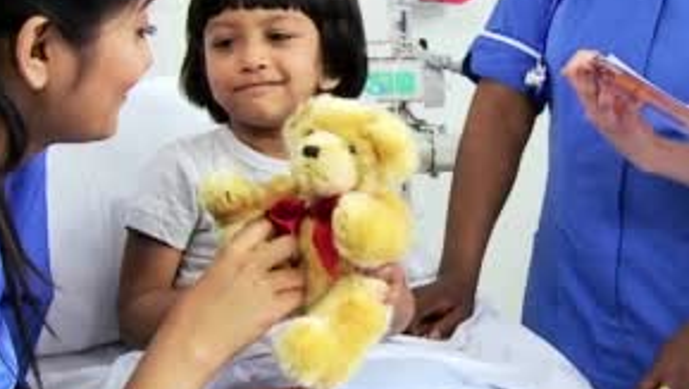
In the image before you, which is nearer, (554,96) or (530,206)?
(554,96)

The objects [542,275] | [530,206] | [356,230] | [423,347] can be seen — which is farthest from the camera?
[530,206]

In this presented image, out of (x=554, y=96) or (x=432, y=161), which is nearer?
(x=554, y=96)

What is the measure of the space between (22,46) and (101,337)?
767 millimetres

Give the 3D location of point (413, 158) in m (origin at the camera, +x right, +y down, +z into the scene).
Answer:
(0.07, -0.04, 1.09)

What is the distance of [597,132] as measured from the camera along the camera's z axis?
1476 mm

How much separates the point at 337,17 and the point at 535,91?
1.01ft

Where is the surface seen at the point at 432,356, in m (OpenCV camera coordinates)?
(0.10, 0.19, 1.27)

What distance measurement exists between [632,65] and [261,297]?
28.0 inches

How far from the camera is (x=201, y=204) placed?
1.29m

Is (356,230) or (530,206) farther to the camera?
(530,206)

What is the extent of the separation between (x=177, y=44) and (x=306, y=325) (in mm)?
1344

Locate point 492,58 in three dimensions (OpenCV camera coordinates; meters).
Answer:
(0.22, -0.20, 1.59)

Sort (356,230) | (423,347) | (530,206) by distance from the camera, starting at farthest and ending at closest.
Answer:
(530,206) > (423,347) > (356,230)

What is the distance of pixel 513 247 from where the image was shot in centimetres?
296

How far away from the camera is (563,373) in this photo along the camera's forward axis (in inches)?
51.4

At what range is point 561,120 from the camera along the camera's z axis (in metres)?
1.54

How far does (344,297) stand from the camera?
1.03 m

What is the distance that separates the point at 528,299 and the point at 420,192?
112cm

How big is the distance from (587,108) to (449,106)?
1.52 metres

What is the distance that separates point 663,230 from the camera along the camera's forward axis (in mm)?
1447

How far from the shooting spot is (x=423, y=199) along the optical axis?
2.77 m

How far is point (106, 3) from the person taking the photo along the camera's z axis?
883mm
